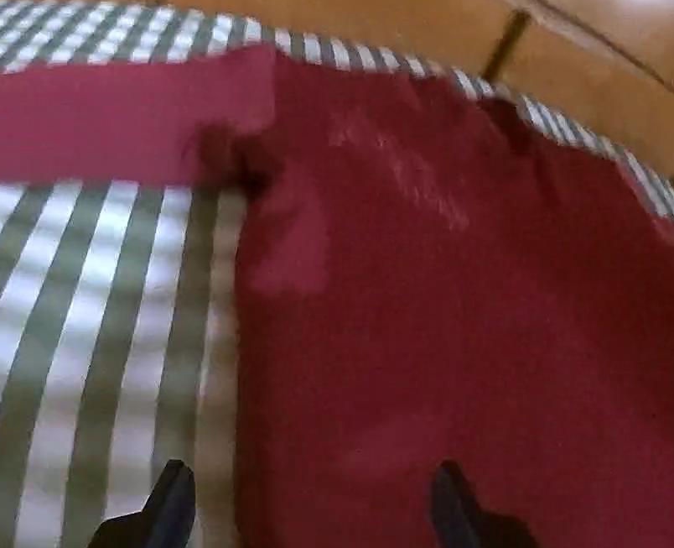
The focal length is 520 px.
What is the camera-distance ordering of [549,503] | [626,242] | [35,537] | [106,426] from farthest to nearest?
1. [626,242]
2. [549,503]
3. [106,426]
4. [35,537]

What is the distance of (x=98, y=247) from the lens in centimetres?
21.2

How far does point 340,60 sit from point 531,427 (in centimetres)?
38.1

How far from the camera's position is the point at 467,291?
0.830ft

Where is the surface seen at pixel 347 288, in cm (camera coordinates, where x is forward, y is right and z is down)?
(22.4, 0.5, 0.6)

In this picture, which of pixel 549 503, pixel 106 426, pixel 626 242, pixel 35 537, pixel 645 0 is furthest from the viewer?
pixel 645 0

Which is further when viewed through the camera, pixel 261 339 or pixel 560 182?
pixel 560 182

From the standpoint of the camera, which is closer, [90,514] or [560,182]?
[90,514]

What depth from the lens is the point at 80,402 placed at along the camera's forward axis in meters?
0.159

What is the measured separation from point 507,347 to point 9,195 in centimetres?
25.3

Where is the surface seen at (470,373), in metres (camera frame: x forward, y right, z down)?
(0.215, 0.058, 0.042)

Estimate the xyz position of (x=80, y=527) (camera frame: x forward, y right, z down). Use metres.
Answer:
(0.128, -0.077, 0.074)

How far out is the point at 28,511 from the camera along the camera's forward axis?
0.408 ft

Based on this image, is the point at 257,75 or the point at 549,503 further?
the point at 257,75

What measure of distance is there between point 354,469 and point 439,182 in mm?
208

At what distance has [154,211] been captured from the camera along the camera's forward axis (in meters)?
0.241

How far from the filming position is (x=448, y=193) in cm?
31.4

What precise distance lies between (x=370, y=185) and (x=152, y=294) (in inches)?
5.35

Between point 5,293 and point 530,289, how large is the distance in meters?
0.260

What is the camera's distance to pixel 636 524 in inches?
7.28

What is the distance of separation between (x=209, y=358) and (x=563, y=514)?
15.6 centimetres

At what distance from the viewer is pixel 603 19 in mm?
529

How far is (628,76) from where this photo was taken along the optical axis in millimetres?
583
